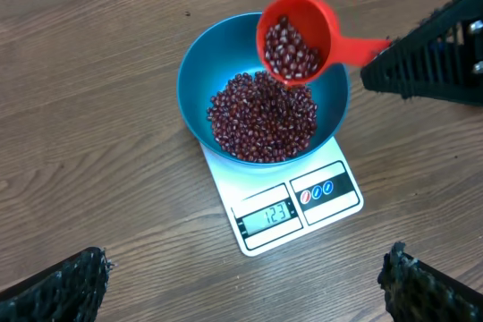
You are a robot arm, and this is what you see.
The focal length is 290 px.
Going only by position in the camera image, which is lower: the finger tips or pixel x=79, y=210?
the finger tips
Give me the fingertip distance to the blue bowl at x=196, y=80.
252 mm
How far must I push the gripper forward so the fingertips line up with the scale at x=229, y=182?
220 mm
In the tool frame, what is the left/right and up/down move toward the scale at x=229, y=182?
23 mm left, then 97 mm down
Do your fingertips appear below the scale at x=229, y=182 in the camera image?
yes
